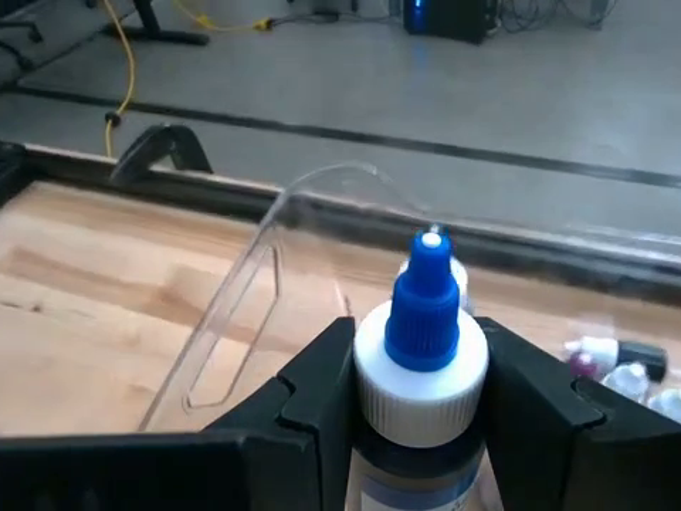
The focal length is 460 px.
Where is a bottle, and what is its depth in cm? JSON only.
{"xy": [420, 348], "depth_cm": 8.1}
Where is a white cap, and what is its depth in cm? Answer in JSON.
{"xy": [673, 402], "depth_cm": 19.4}
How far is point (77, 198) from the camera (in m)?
0.387
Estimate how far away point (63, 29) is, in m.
3.018
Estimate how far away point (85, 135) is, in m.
2.091
